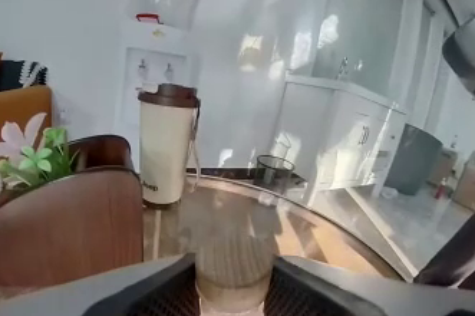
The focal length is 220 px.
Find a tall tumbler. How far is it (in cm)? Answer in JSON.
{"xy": [170, 144], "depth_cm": 29.3}
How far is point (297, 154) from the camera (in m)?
1.359
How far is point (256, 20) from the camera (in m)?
1.228
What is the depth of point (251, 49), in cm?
128.1
